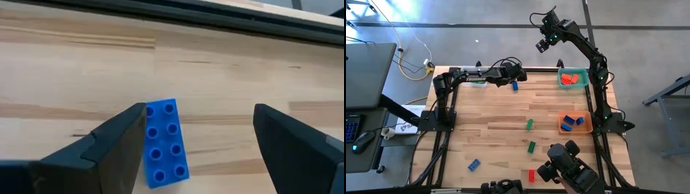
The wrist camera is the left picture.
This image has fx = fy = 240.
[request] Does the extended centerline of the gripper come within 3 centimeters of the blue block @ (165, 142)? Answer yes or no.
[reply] No.
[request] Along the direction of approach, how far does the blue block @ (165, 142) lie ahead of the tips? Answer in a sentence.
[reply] Along the tool axis, the blue block @ (165, 142) sits beyond the tool tip by 6.0 centimeters.
